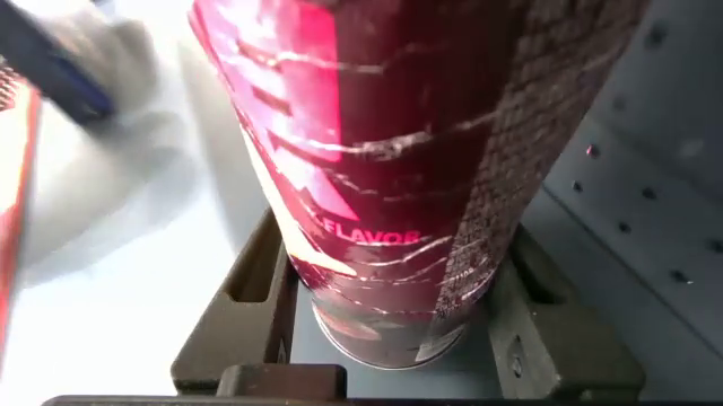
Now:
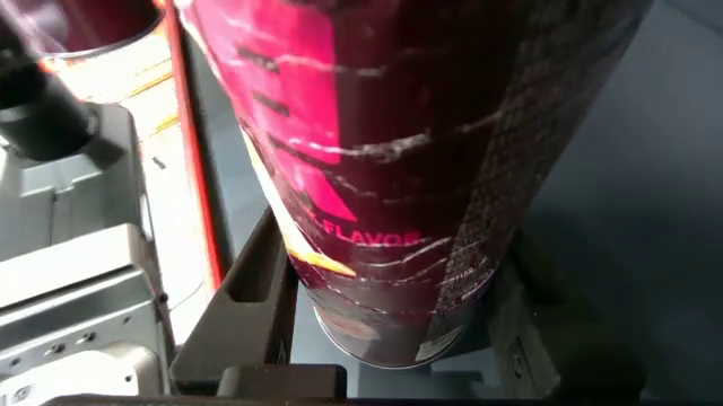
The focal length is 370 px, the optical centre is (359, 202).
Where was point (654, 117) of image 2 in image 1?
hidden
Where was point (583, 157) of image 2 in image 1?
hidden
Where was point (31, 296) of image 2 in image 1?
out of view
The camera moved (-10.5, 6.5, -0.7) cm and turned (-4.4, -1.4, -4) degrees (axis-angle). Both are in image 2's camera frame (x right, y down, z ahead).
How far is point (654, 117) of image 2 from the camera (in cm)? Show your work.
In image 1: hidden, so can't triangulate
Depth by eye ≈ 18.8 cm
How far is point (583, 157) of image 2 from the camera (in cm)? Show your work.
In image 1: hidden, so can't triangulate
Depth by eye ≈ 18.4 cm
